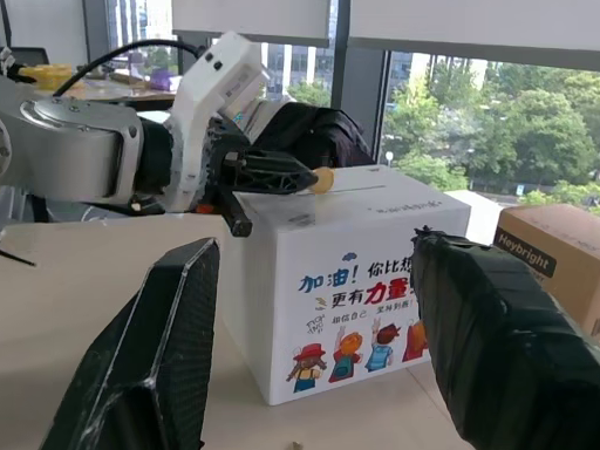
Estimate depth: the spot at pixel column 166, row 306.
6.9 centimeters.
Please tell me the depth of the box seen at column 354, row 285 as seen from the camera.
32.2 centimeters.
Compute the depth of the spot at pixel column 309, row 186 in camera coordinates.
32.5 centimeters.
what is distance between the spot at pixel column 342, row 224 and the spot at pixel column 58, row 188
17.0 centimeters.
Please compute the straight-line distance between the spot at pixel column 407, row 380 and the box seen at column 354, row 285.
10.7 centimeters.
Not the pixel distance, the real one: how far is the spot at pixel column 559, row 320 from the spot at pixel column 27, row 175?
25.2 centimeters.
What depth does the camera see the spot at pixel column 342, row 224 at?
30.0 centimeters.
